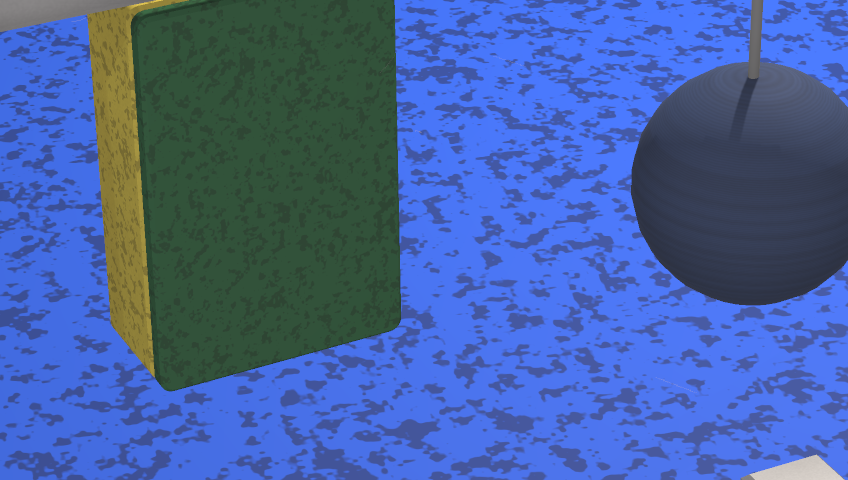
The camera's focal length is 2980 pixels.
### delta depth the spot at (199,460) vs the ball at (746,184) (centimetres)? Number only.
22.4

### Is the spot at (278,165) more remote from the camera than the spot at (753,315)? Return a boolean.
False

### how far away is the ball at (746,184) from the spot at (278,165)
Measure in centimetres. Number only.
12.9

